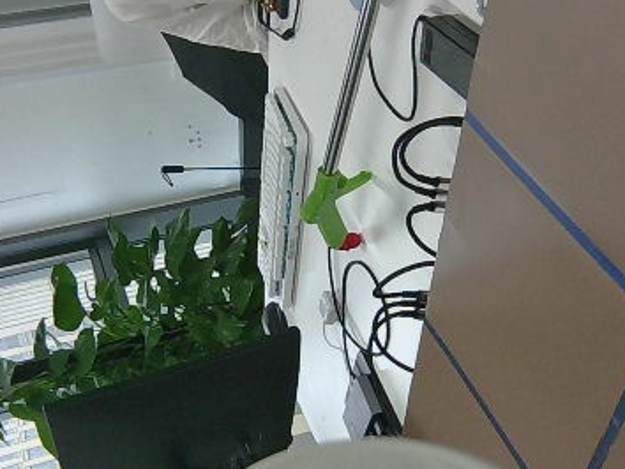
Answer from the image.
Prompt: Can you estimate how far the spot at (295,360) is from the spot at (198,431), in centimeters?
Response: I get 16.1 cm.

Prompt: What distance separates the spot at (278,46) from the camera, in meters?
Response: Looks like 1.287 m.

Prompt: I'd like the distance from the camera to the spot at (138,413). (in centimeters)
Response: Looks like 99.1 cm.

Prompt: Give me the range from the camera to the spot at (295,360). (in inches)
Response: I'd estimate 41.1 in.

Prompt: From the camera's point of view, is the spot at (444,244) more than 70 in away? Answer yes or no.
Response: No.

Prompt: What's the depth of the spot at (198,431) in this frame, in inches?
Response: 42.1 in, roughly.

